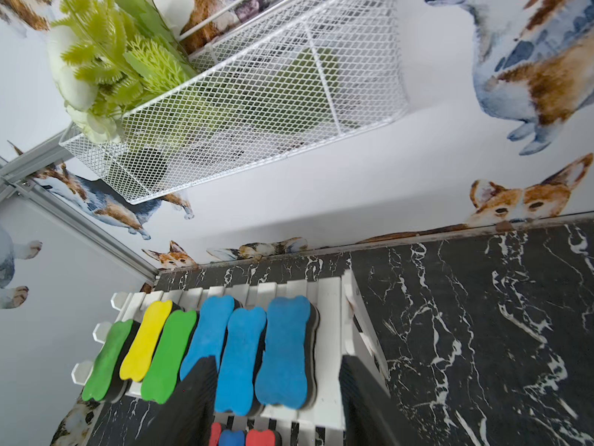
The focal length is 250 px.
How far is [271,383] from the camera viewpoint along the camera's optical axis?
17.1 cm

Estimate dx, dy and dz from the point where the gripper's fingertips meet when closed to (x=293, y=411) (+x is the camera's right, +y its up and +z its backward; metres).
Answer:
(-0.001, -0.072, -0.081)

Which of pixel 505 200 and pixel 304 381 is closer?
pixel 304 381

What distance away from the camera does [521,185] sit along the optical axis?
0.443 m

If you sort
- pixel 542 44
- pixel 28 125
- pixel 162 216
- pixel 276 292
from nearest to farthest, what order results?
pixel 276 292
pixel 542 44
pixel 28 125
pixel 162 216

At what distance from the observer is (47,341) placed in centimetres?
54.6

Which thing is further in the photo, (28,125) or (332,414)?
(28,125)

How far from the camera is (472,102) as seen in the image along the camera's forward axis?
0.353 metres

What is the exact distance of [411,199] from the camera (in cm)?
48.7

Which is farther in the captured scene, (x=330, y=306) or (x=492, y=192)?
(x=492, y=192)

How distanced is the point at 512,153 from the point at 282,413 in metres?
0.460

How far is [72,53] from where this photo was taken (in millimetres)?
190

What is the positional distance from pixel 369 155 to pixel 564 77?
23.1 cm

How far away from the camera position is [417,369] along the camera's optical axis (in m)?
0.397

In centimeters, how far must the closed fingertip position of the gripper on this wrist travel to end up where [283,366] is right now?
9.2

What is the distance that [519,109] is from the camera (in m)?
0.356

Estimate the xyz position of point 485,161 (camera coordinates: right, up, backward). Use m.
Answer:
(0.294, 0.089, -0.417)

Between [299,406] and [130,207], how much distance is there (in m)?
0.618

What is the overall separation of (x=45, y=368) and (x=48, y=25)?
660 millimetres

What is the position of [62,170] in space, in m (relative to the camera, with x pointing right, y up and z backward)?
(-0.522, 0.109, -0.517)

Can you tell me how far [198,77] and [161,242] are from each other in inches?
22.95

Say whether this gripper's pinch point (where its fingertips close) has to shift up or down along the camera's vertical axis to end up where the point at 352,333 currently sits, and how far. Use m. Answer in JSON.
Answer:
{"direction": "down", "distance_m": 0.022}

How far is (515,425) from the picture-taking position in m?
0.330

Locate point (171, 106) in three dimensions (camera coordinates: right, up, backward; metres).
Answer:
(-0.128, 0.109, -0.245)

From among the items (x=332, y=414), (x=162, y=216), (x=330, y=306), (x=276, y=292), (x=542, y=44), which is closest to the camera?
(x=332, y=414)

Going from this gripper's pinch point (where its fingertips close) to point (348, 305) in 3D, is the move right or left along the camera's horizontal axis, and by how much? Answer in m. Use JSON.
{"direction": "right", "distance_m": 0.042}

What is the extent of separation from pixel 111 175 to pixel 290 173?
11.15 inches
